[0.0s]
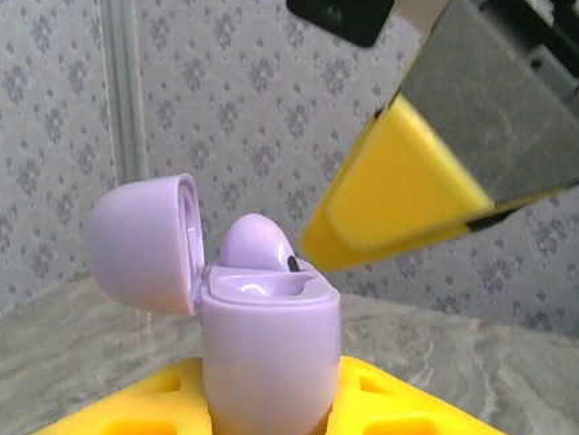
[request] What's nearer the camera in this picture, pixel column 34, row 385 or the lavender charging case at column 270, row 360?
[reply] lavender charging case at column 270, row 360
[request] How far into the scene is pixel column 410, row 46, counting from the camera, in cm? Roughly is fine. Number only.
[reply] 68
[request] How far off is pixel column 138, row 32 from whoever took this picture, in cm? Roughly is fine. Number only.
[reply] 83
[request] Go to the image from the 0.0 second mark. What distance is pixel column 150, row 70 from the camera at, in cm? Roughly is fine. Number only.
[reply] 84
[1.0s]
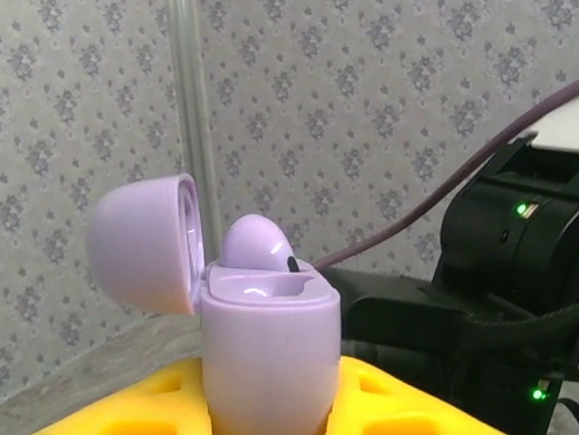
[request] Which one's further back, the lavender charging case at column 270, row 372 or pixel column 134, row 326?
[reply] pixel column 134, row 326
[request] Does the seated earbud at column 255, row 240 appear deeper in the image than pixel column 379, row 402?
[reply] yes
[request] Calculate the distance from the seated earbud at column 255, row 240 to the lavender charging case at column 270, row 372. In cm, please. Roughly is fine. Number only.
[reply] 3
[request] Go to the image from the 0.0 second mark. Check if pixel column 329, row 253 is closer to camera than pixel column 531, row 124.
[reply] no
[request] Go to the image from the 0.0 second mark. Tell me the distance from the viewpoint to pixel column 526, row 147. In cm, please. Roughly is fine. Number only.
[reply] 13
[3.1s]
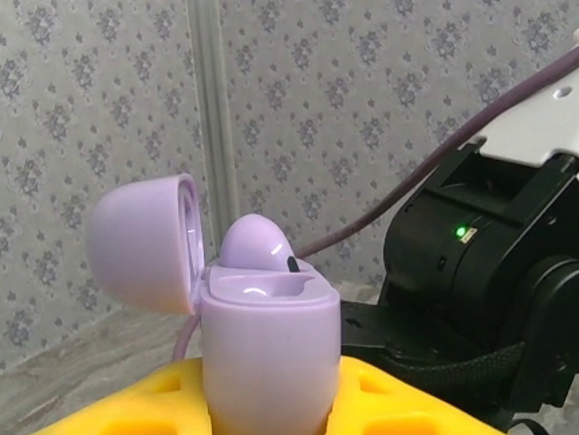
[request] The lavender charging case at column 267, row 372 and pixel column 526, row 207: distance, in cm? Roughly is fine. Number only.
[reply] 15
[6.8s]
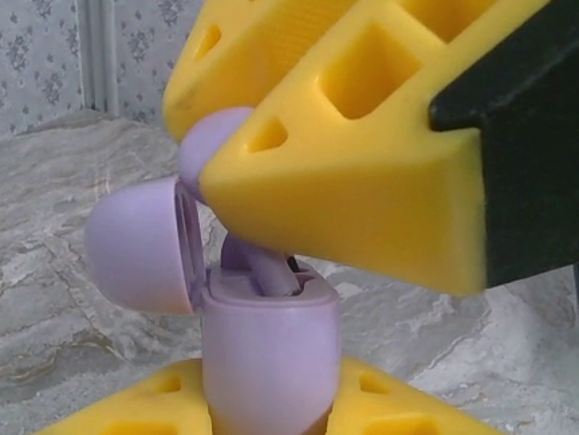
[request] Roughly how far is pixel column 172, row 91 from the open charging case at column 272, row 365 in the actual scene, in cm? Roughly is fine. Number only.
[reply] 4
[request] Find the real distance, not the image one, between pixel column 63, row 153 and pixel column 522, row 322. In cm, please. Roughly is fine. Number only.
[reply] 56
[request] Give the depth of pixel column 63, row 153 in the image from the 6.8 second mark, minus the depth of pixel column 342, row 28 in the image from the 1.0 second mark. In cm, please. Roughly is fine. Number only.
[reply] -13
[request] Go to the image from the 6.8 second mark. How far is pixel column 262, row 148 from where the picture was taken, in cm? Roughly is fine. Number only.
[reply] 7
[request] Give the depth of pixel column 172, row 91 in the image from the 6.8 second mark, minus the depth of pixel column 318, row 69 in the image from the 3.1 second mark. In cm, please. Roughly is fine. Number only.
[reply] -76
